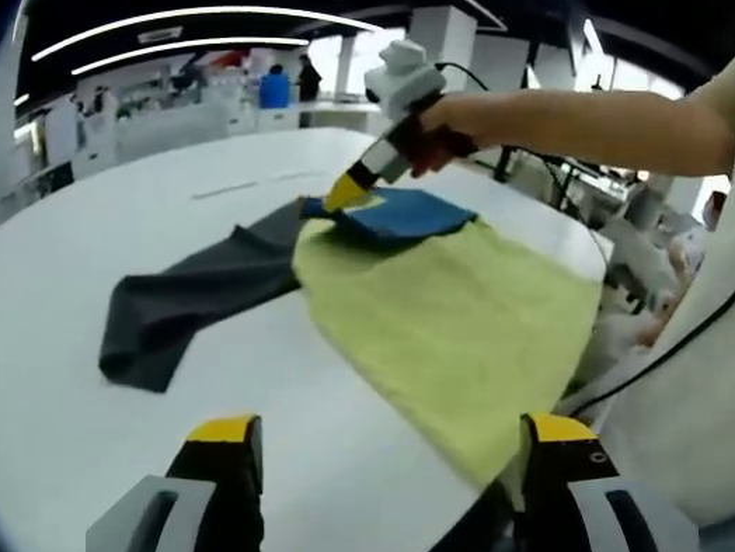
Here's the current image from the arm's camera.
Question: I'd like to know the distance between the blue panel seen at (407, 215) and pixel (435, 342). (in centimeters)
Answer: 24.9 cm.

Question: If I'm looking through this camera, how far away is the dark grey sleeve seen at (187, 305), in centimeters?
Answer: 24.2 cm.

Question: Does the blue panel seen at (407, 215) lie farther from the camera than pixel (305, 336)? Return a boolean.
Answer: True

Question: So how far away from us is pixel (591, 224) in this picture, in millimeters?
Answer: 1725 mm.

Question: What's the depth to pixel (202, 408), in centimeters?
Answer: 17.0 cm.

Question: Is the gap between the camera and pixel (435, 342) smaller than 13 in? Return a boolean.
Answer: True

